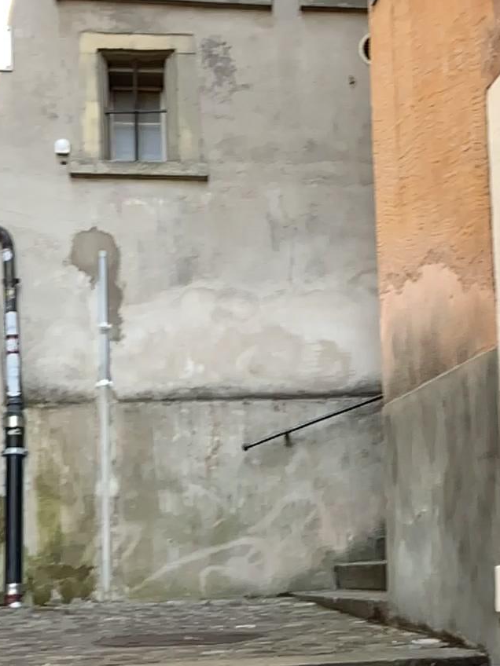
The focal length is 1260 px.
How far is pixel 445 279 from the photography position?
469 cm

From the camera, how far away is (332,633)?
4312 millimetres

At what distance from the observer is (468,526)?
422 cm

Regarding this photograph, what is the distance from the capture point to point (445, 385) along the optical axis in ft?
15.1

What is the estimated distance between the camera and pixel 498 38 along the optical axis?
13.2 feet
